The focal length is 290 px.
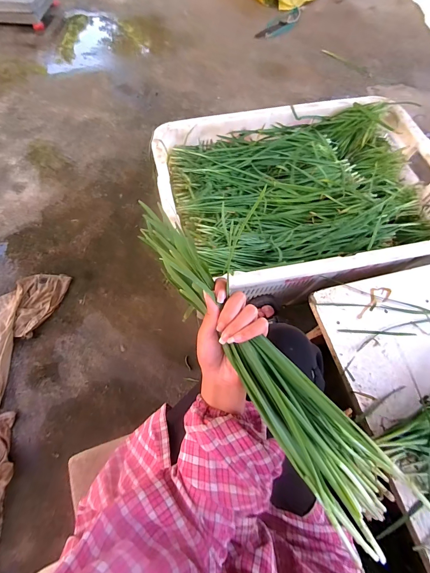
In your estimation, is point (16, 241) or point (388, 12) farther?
point (388, 12)

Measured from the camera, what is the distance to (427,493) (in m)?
0.497

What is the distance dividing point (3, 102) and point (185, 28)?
967mm

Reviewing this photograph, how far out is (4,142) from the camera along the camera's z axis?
1.032 meters

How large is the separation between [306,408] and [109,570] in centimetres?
19.5

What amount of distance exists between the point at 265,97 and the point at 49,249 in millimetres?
1069

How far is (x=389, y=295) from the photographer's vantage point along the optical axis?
2.116ft

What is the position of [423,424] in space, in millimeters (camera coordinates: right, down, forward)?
(328, 216, 515)

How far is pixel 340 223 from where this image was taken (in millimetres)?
663

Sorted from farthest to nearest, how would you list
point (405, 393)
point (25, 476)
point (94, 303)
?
point (94, 303) > point (25, 476) > point (405, 393)

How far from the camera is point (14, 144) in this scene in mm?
1034

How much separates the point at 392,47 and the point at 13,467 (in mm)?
2145

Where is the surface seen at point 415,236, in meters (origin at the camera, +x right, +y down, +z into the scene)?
(0.455, -0.118, 0.709)

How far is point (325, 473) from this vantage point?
25.0cm

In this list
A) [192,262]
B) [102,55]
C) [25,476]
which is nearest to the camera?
[192,262]

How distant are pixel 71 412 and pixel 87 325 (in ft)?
0.750

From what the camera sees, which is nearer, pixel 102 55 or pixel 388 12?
pixel 102 55

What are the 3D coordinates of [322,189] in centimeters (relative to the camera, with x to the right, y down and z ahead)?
(25.4, -23.7, 71.7)

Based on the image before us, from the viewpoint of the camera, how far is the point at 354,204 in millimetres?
687

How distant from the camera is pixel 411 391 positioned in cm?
57.4

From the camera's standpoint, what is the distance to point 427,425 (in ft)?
1.680

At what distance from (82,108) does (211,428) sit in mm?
1365

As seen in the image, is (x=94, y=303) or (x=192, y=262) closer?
(x=192, y=262)
